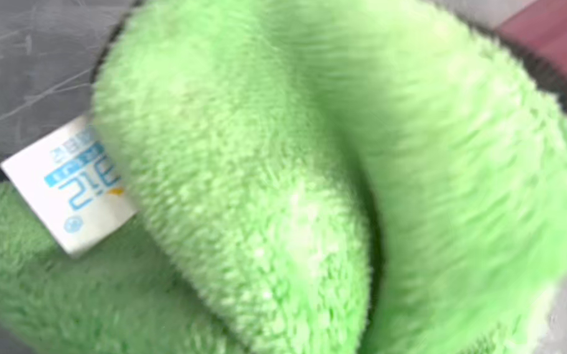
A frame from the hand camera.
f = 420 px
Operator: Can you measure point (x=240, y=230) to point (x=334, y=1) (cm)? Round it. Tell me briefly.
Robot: Taking depth into account, point (x=240, y=230) and point (x=334, y=1) are 4 centimeters apart.
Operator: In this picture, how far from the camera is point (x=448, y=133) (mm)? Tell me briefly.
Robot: The distance between the lens and point (x=448, y=133) is 60 millimeters.
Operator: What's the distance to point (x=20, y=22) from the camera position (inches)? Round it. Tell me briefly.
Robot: From where the picture was taken, point (x=20, y=22) is about 9 inches away.
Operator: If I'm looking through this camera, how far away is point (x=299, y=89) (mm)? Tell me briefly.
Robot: From the lens, point (x=299, y=89) is about 71 millimeters away.
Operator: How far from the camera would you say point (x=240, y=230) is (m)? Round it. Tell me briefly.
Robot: The depth of point (x=240, y=230) is 0.07 meters.
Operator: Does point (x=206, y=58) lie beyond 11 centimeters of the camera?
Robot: no
